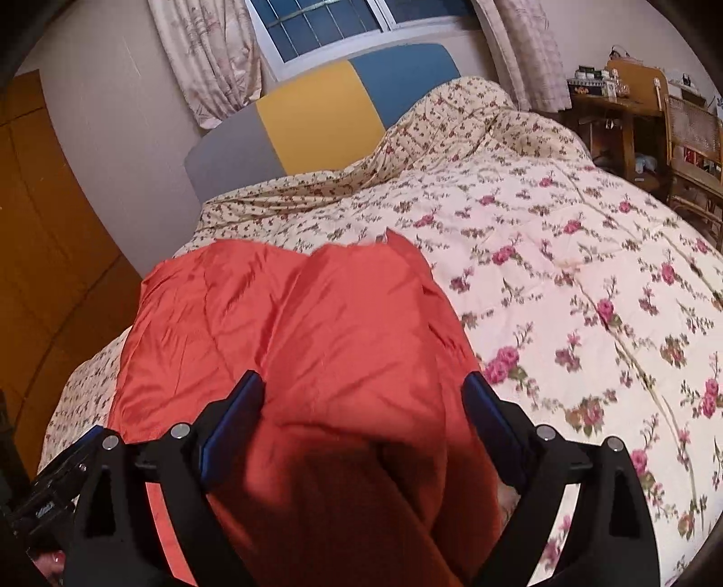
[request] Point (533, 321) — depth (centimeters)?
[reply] 17.1 centimeters
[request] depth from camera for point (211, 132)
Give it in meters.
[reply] 0.836 meters
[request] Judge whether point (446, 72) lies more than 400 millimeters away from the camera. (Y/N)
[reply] Y
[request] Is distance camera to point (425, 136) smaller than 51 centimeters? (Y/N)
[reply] N
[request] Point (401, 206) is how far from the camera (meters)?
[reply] 0.364 meters
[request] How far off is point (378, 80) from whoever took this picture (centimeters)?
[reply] 75.2 centimeters
